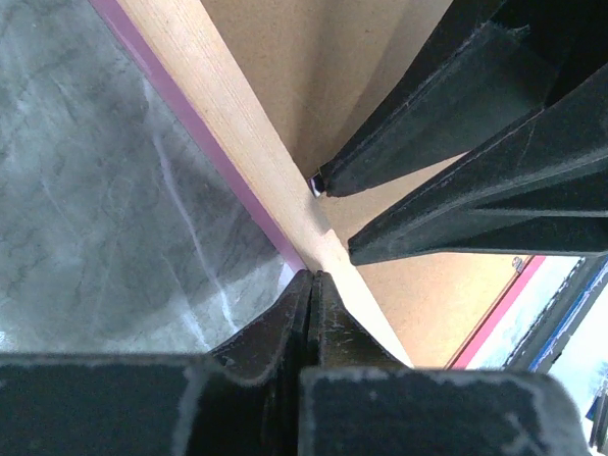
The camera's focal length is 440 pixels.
**Which is nearer to the camera, would you say: pixel x=421, y=7 or pixel x=137, y=136?**
Pixel x=137, y=136

**Give me the direct distance from pixel x=457, y=289 to pixel x=130, y=312. (in inches)**
6.8 in

**Pixel x=574, y=5 or pixel x=457, y=289, farther from camera?**
Pixel x=457, y=289

**Is the distance from the camera to pixel x=130, y=312 greater than the distance to pixel x=311, y=313? True or false?**
True

**Compute the norm of the vector from pixel x=567, y=81 to pixel x=311, y=313. (in inches)**
3.9 in

**Pixel x=567, y=81: less than 10 in from camera? True or false?**
True

**Between pixel x=137, y=136 and pixel x=574, y=5, what's the distance? (in inches)**
4.5 in

